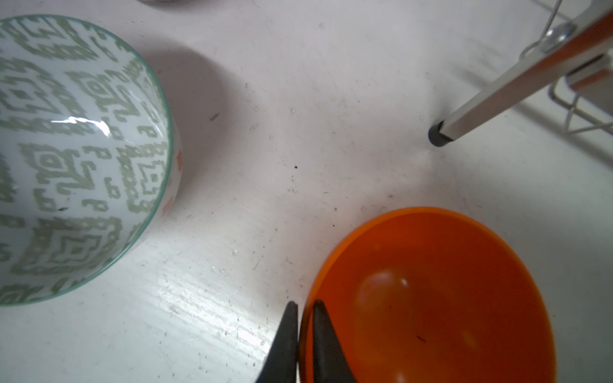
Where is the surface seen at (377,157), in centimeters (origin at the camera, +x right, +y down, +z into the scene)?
(5.3, -2.1, 15.7)

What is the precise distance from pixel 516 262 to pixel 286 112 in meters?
0.148

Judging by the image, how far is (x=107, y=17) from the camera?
0.518 ft

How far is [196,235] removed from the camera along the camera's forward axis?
144 millimetres

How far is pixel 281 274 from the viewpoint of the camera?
144 mm

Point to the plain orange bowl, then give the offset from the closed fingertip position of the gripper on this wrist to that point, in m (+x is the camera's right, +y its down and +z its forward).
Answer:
[431,299], offset (0.073, 0.009, 0.029)

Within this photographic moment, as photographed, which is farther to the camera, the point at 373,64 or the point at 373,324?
the point at 373,64

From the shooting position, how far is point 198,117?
15.3 centimetres

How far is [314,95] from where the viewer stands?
0.525 feet

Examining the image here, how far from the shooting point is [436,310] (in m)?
0.122

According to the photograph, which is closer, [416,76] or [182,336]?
[182,336]

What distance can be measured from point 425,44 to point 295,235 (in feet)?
0.567

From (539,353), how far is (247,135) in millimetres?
181

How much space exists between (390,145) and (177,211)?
0.512ft

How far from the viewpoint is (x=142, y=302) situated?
0.449 ft

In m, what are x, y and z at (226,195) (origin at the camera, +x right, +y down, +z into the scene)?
(-0.054, 0.004, 0.148)

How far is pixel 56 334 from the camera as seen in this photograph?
0.433 feet
